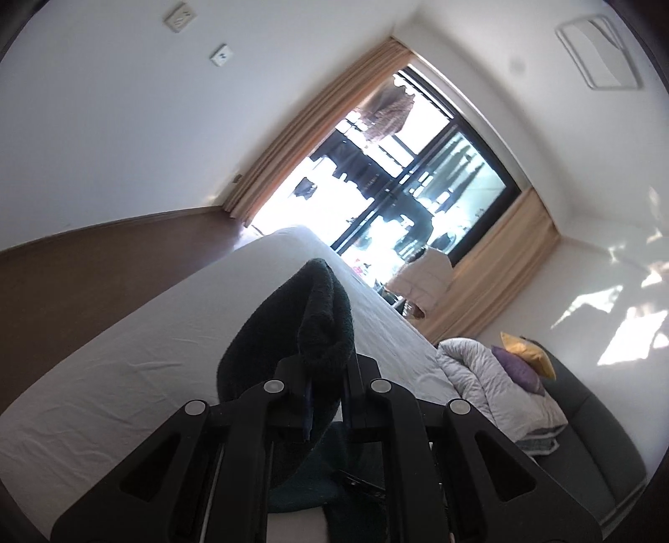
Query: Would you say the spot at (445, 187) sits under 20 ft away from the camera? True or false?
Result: True
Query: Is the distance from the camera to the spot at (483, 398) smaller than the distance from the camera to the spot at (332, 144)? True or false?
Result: True
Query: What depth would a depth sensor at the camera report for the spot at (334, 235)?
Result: 10.8 ft
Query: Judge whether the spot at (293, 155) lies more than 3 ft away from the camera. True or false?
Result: True
